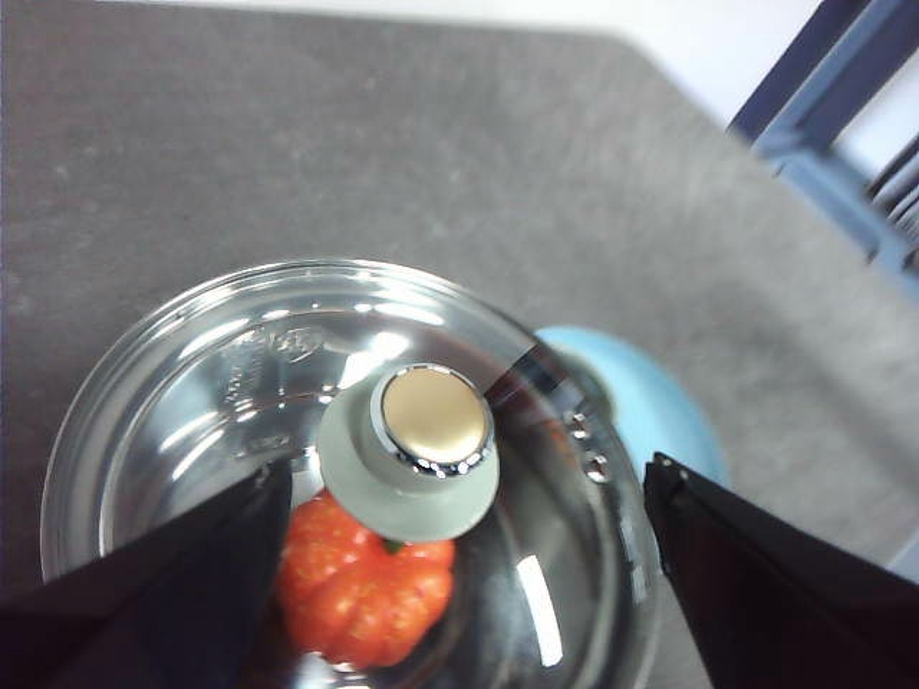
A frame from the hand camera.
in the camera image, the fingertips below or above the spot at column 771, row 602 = above
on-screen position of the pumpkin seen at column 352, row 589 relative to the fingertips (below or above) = below
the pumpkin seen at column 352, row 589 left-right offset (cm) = left by 4.8
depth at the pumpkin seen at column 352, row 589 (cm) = 26.7
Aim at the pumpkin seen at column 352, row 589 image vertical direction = down
